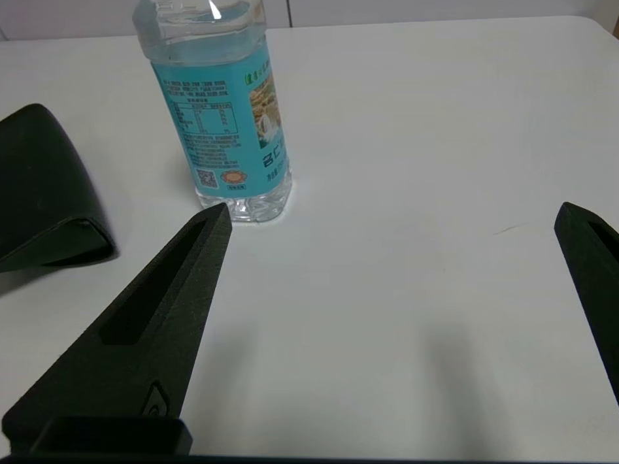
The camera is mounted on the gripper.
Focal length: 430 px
white counter pixel: (455, 128)
how much farther pixel (615, 73) is than pixel (491, 404): 238 millimetres
